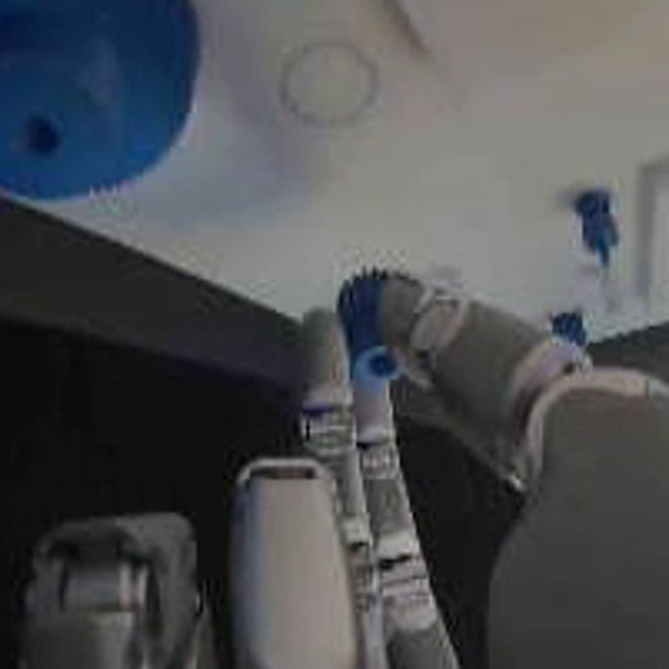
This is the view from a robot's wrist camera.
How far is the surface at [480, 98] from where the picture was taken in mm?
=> approximately 112 millimetres
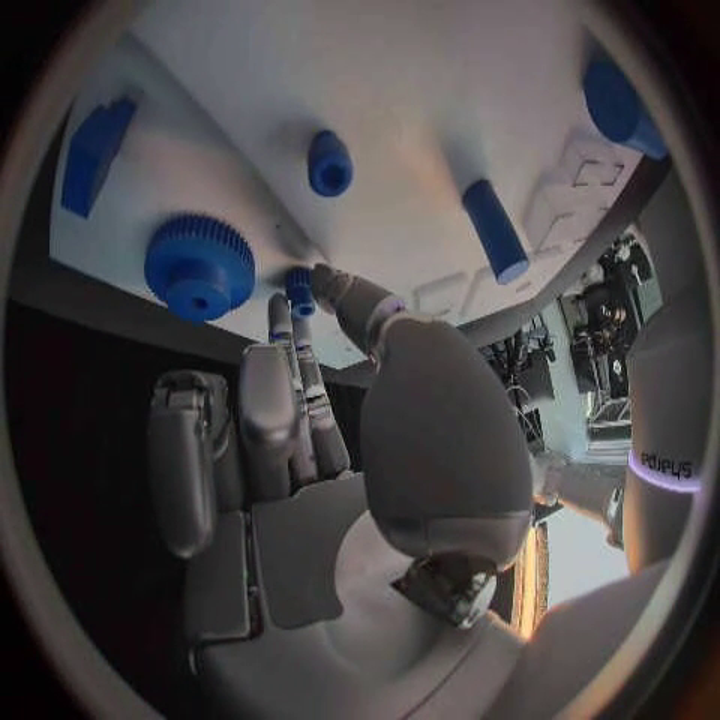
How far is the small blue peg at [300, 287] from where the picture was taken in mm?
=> approximately 117 millimetres
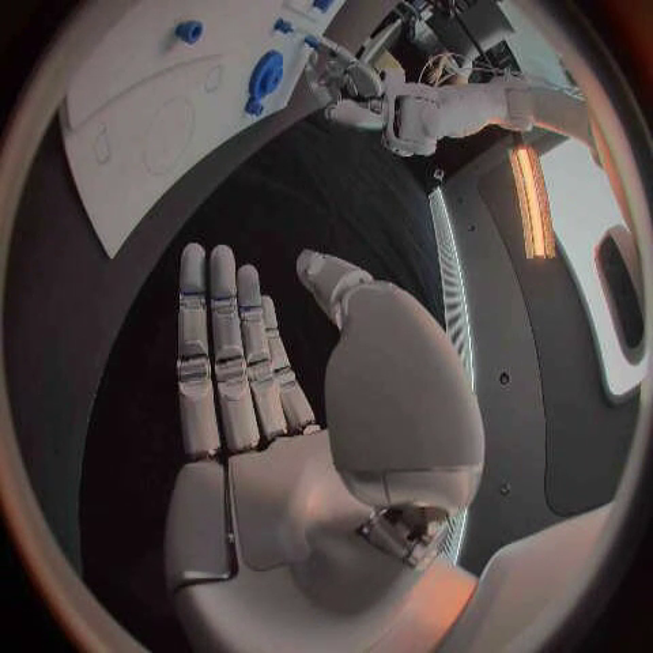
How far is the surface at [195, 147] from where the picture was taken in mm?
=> approximately 140 millimetres
